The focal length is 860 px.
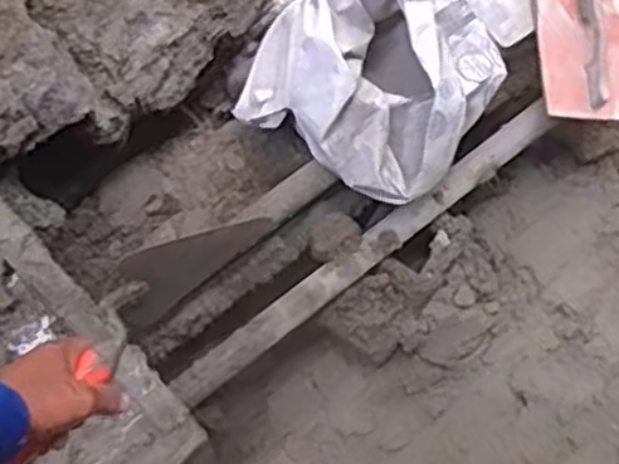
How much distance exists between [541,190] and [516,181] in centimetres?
5.0

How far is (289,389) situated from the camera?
1380 mm

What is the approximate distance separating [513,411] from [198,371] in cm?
53.0

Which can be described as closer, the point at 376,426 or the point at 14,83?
the point at 14,83

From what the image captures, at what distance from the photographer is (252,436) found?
1.374 meters

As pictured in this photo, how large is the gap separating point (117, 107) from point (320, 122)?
1.131 feet

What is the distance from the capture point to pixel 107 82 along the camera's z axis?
4.435 feet

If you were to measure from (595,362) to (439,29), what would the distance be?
0.613m

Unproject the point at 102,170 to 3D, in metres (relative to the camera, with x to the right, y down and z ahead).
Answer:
(-0.347, -0.104, 1.475)

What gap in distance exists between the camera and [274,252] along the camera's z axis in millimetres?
1285

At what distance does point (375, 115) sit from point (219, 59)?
381 millimetres

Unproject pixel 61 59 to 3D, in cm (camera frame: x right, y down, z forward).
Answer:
(-36.6, -25.5, 129.8)

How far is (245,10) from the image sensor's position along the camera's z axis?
1.468 meters

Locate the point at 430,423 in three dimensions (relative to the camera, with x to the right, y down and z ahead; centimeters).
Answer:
(19.7, 30.9, 137.5)

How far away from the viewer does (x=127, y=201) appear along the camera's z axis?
1.485 metres

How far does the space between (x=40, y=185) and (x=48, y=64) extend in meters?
0.248

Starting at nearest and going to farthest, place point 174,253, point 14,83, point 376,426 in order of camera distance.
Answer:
point 174,253, point 14,83, point 376,426

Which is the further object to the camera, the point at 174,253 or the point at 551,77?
the point at 551,77

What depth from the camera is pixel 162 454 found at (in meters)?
1.106

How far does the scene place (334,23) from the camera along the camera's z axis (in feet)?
3.976

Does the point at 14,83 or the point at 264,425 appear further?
the point at 264,425

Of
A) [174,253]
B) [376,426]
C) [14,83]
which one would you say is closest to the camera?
[174,253]

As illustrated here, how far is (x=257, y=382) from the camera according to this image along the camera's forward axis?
4.564 feet
